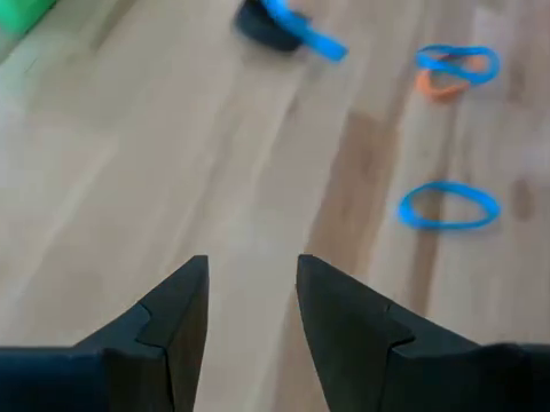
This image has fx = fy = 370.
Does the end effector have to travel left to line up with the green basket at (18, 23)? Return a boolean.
True
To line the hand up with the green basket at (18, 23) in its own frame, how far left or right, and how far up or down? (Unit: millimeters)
Left: 139 millimeters; up: 86 millimeters
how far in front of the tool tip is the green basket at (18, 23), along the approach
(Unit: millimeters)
158 millimeters
